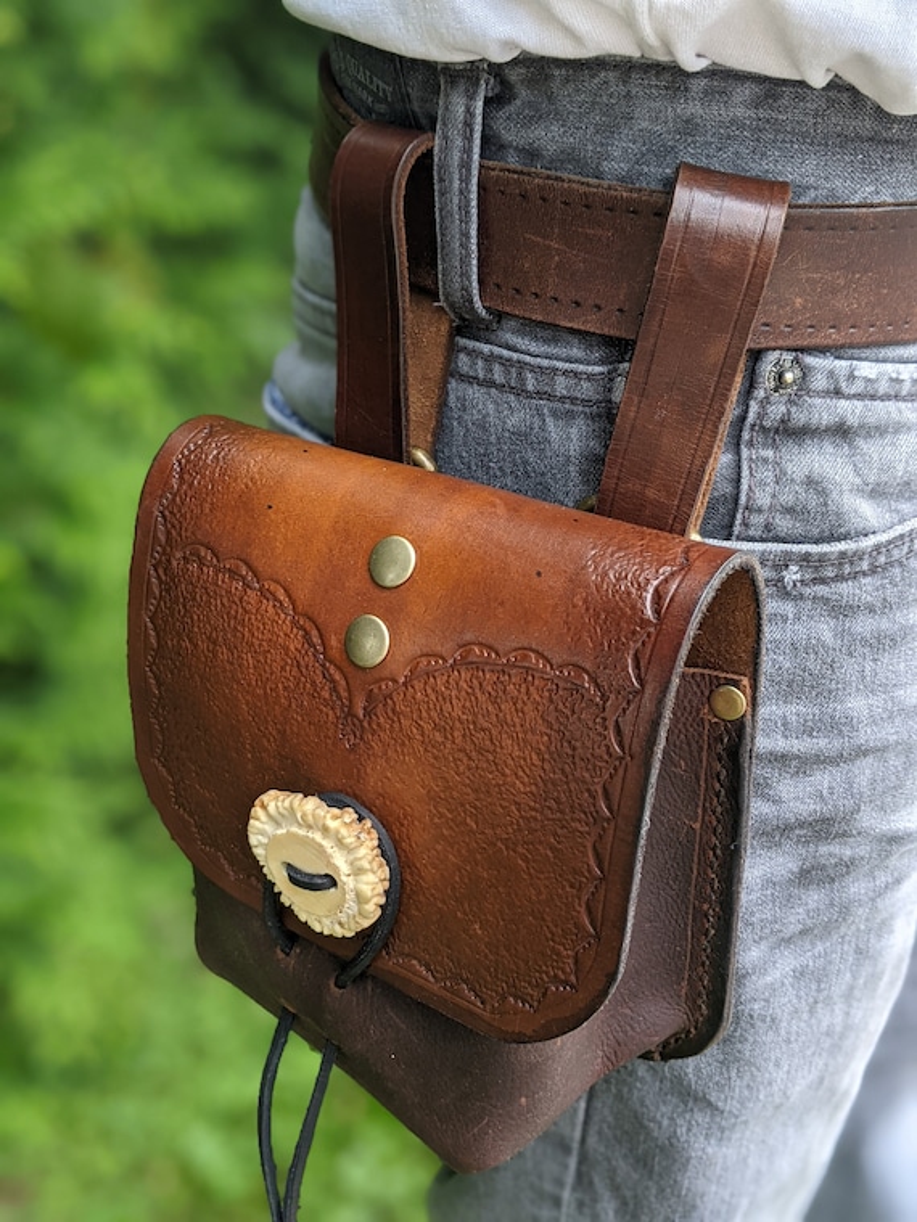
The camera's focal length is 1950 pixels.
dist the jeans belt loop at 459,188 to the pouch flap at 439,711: 14 cm.
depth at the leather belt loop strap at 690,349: 49 cm.
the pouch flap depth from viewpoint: 50 cm.
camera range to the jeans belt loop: 52 cm.
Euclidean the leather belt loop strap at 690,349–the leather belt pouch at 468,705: 11 cm.
